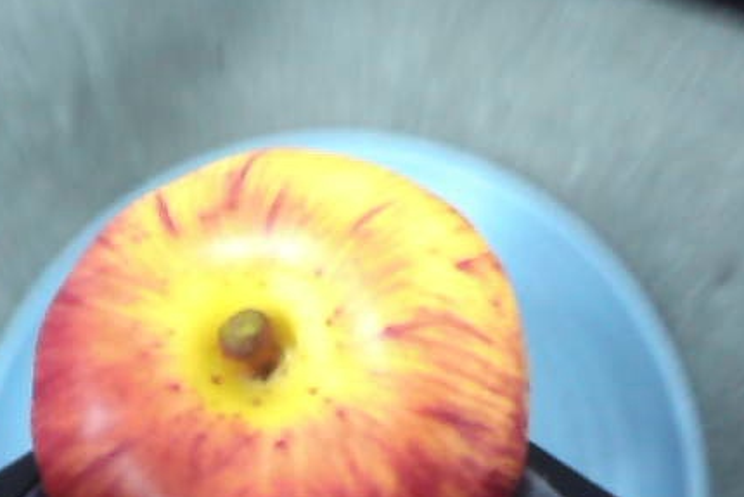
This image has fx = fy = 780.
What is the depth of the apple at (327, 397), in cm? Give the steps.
True size: about 6.1 cm
Edges: (33, 390), (524, 402)
Size in pixels = sqrt((524 - 33)^2 + (402 - 390)^2) = 491 px
Distance from the camera = focal length * true size / size in pixels = 780 * 6.1 / 491 = 9.7 cm
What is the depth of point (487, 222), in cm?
23.5
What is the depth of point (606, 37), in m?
0.27
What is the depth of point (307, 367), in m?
0.10
